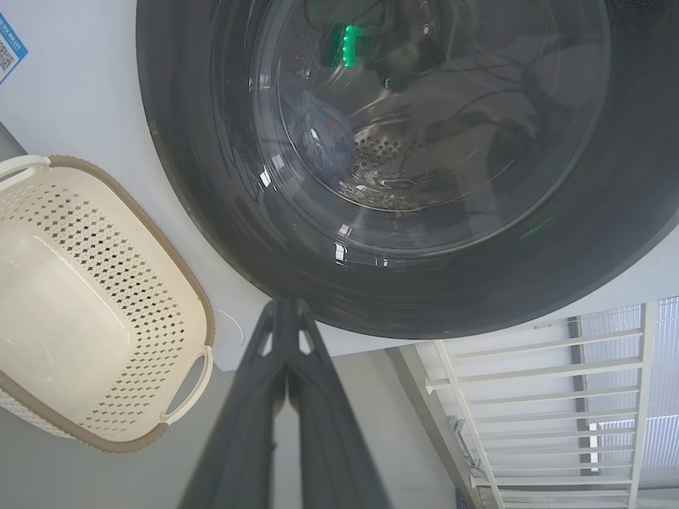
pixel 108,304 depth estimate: 46 cm.
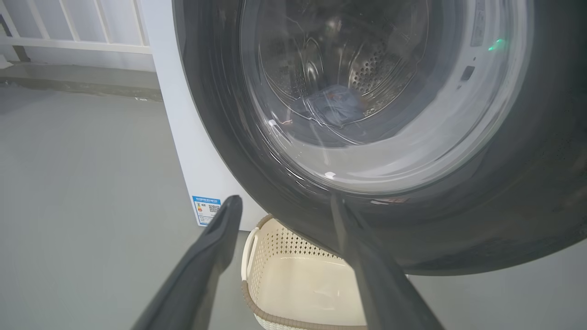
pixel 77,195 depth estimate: 64 cm.
